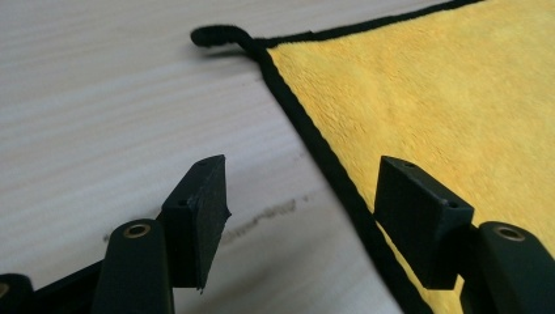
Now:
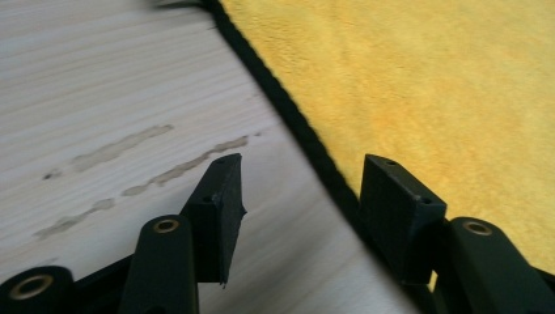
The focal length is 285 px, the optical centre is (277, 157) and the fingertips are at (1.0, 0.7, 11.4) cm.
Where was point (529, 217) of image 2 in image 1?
out of view
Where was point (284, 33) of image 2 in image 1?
[332, 89]
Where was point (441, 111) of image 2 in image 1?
[490, 178]
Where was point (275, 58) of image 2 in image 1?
[322, 116]
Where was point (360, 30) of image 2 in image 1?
[405, 84]
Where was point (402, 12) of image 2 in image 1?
[447, 64]
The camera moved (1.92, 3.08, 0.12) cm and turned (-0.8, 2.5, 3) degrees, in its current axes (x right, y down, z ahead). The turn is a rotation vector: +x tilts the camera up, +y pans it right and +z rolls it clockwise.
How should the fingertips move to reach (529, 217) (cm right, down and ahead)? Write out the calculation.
In image 1: out of view, so can't triangulate
Estimated depth ~ 14.3 cm
Right of the camera ~ 12.8 cm
Down from the camera ~ 3.1 cm
Offset = (right, down, depth) - fingertips = (12.8, 3.1, 14.3) - (1.0, 0.7, 11.4) = (11.8, 2.4, 2.9) cm
Between the fingers? no
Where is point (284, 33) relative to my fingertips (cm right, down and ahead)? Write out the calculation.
In image 1: (332, 89)
Lens distortion: small
Without the rotation = (332, 89) rotated by (0.8, -2.5, -3) degrees = (316, 83)
Shift in y = 83 - 33 = 50 px
Pixels from centre = 83 - 157 = -74 px
Depth = (focal length * move down - pixels from centre * move ahead) / shift = (285 * 3.08 - (-74) * 0.12) / 50 = (877.8 - (-8.88)) / 50 = 886.68 / 50 = 17.7 cm
Right of the camera = (x - centre x) * depth / focal length = (284 - 277) * 17.7 / 285 = 0.4 cm
Down from the camera = (y - centre y) * depth / focal length = (33 - 157) * 17.7 / 285 = -7.7 cm
Offset = (right, down, depth) - fingertips = (0.4, -7.7, 17.7) - (1.0, 0.7, 11.4) = (-0.6, -8.4, 6.3) cm
Between the fingers? no
